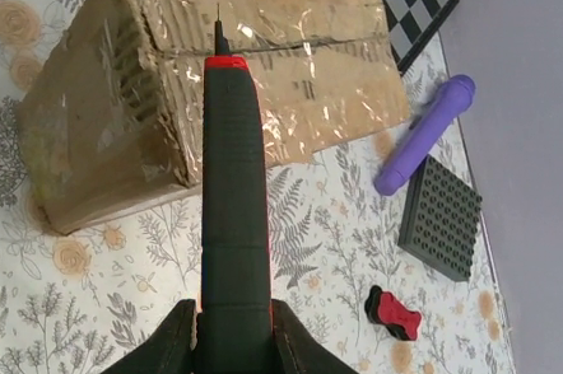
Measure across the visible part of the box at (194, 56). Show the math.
Physical size ≈ 25.1 cm
Opposite edges: (19, 109), (381, 0)
Apparent size = √((381 − 19)² + (109 − 0)²) = 378 px
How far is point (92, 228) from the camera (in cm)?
40.4
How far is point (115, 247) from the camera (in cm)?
41.4
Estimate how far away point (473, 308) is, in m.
0.698
